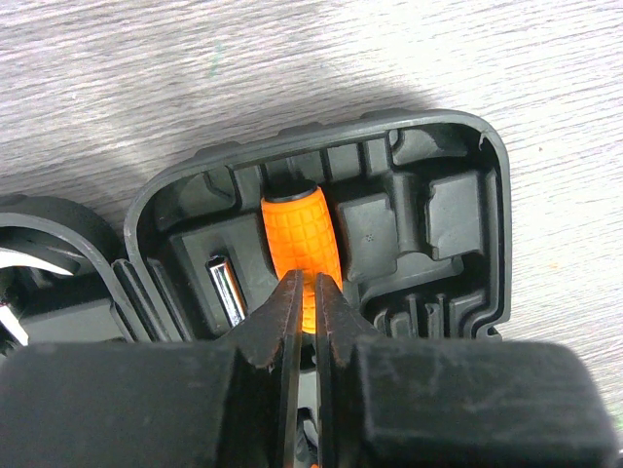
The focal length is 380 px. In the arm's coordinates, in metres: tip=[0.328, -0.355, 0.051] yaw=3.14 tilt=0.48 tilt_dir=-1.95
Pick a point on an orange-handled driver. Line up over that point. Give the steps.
Orange-handled driver: pixel (295, 212)
Where the gripper would land: (293, 241)
Offset right in the picture ≈ -0.003 m
Offset up in the picture ≈ 0.026 m
Picture right, in the arm's axes = (cos(yaw), sin(yaw)) = (cos(3.14), sin(3.14)) = (-1.000, 0.002)
Picture up, in the arm's axes = (-sin(yaw), cos(yaw)) = (-0.002, -1.000)
Move = offset right · picture right + offset up · picture up = -0.003 · (-1.000, 0.002) + 0.026 · (-0.002, -1.000) = (0.003, -0.026) m
Goal = tip + move = (0.328, -0.355) + (0.003, -0.026) = (0.331, -0.381) m
Length of the move = √(0.003² + (-0.026)²) = 0.026 m
Lined up before moving (within 0.02 m)? 0.026 ≥ 0.02, so no
